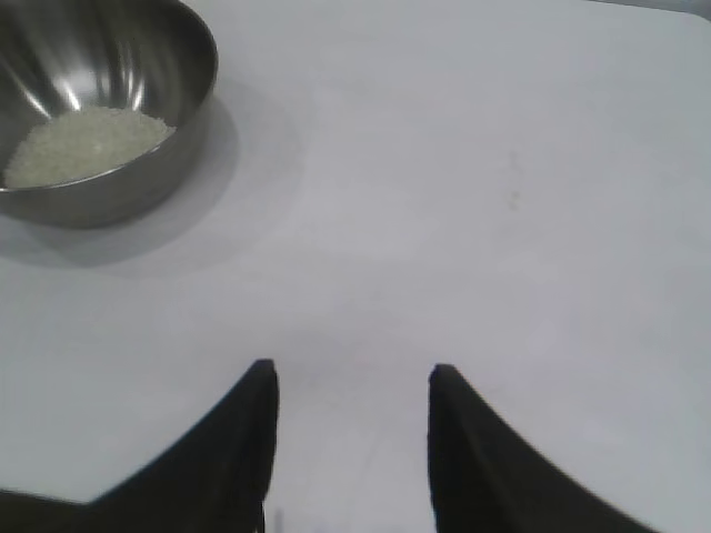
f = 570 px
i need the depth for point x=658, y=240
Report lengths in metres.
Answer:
Close to 0.412 m.
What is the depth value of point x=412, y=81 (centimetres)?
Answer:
About 50.3 cm.
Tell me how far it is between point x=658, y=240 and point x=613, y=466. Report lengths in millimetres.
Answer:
Roughly 173 mm.
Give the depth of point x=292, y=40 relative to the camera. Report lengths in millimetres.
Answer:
Point x=292, y=40 sits about 531 mm away.
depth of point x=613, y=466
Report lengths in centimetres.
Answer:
Estimated at 32.3 cm.
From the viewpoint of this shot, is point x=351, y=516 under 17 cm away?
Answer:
no
